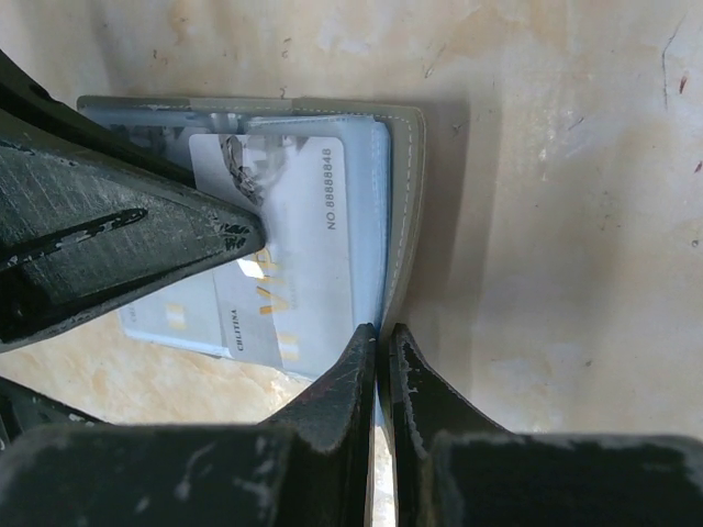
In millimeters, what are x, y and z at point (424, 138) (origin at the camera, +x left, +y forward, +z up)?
(-21, 131, 35)

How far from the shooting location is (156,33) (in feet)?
0.59

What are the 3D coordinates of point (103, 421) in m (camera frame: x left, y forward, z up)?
(0.151, 0.304, -0.097)

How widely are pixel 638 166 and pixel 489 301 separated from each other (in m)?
0.05

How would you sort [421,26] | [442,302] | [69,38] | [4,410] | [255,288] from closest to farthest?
[421,26] < [442,302] < [255,288] < [69,38] < [4,410]

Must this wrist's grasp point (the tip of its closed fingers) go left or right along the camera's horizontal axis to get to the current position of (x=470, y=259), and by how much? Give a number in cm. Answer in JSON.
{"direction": "right", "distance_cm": 2.5}

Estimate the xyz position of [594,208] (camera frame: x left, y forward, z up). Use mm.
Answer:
(-62, 115, 14)

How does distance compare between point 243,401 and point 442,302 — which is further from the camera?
point 243,401

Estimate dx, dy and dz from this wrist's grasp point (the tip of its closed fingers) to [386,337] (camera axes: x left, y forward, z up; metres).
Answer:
(0.001, -0.016, 0.001)

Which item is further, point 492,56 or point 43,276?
point 43,276

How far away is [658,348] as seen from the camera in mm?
116

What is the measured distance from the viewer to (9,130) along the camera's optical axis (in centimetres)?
13.5

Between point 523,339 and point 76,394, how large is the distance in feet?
0.95

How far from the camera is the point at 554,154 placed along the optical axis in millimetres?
117

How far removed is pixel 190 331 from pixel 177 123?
0.08 m

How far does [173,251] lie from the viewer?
15.8 cm

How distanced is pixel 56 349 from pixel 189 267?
203 mm

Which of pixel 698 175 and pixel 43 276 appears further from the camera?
pixel 43 276

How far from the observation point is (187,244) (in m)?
0.16

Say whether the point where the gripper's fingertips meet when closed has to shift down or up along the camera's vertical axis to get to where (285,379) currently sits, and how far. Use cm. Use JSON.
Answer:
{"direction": "down", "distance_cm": 2.7}

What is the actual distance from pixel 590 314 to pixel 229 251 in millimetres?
112

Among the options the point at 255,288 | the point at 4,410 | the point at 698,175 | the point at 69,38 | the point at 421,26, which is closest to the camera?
the point at 698,175

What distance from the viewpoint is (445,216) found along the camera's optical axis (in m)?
0.14

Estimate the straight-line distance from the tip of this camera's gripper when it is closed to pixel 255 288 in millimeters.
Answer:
53

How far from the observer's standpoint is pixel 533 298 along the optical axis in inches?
5.16

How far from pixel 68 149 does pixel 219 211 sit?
4.3cm

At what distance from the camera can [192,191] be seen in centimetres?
15.3
